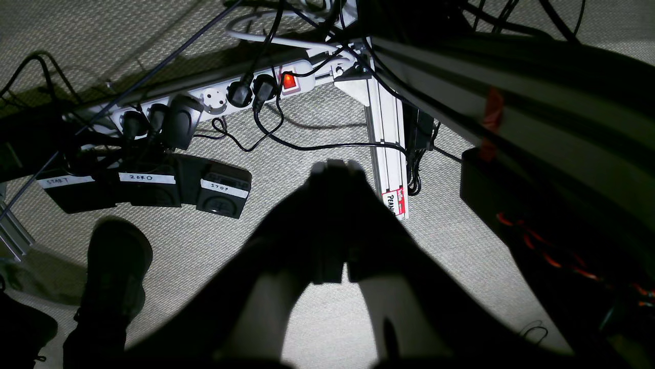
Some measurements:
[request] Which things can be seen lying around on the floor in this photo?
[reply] There are a power strip with plugs in it, tangled cables, black boxes with white labels, a metal rail and a dark shoe.
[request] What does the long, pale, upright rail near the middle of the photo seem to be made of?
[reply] It seems to be made of metal, probably aluminium.
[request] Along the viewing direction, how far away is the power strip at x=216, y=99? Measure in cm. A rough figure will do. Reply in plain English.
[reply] I'd estimate 46cm.
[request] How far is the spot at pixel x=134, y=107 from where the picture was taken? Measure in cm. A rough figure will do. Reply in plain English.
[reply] About 46cm.
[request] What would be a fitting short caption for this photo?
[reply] Tangled cables and plugs on a carpeted floor
